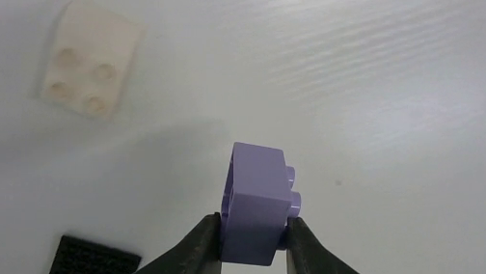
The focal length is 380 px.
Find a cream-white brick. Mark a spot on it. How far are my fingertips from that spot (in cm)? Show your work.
Where the fingertips would meet: pixel (254, 225), depth ≈ 14.9 cm
Cream-white brick: pixel (90, 59), depth ≈ 18.6 cm
Ahead = object depth − fingertip depth = 18.6 − 14.9 = 3.7 cm
Right of the fingertips ≈ -8.3 cm
Down from the fingertips ≈ -7.7 cm
Distance = √(ahead² + right² + down²) = √(3.7² + (-8.3)² + (-7.7)²) = 11.9 cm
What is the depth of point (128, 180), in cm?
21.7
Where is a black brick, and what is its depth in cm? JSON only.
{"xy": [95, 259], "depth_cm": 23.0}
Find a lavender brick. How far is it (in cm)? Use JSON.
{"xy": [256, 192], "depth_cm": 12.0}
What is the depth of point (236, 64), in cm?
20.0
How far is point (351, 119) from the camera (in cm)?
22.5
